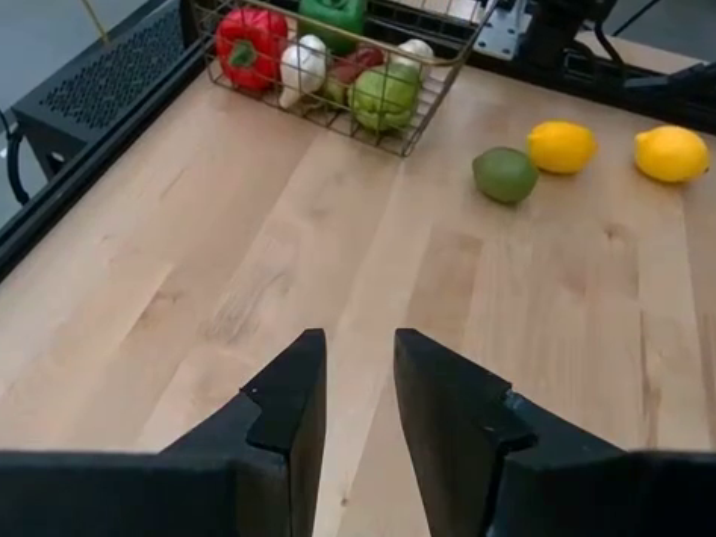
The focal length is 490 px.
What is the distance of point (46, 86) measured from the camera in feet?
2.983

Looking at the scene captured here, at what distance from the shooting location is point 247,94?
0.536 metres

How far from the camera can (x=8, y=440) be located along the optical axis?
0.957ft

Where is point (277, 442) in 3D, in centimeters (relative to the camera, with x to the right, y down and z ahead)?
(-1.0, 2.2, 6.0)

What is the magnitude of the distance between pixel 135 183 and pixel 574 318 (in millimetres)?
401

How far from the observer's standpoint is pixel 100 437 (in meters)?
0.303

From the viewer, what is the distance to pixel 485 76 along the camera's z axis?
62.9cm

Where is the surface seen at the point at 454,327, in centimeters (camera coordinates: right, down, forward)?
(7.6, 4.7, 39.7)

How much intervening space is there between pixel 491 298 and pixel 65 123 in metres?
0.829

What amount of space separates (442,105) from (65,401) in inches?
19.10

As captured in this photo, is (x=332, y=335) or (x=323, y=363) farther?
(x=332, y=335)

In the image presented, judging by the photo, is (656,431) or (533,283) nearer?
(656,431)

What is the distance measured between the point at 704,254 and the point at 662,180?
0.330 feet

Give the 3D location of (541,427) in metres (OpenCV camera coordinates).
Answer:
(0.024, 0.021, 0.066)

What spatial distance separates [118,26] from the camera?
209.4cm

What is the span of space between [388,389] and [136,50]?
3.234 ft

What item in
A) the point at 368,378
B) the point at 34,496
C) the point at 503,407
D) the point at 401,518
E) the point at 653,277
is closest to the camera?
the point at 34,496

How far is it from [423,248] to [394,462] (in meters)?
0.189

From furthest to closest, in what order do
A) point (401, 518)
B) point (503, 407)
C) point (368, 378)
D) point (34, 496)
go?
point (368, 378)
point (401, 518)
point (503, 407)
point (34, 496)

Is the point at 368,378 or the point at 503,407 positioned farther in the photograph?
the point at 368,378

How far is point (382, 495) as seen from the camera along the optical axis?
0.312m

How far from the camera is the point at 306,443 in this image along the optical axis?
2.78 inches

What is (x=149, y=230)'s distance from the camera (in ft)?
1.330
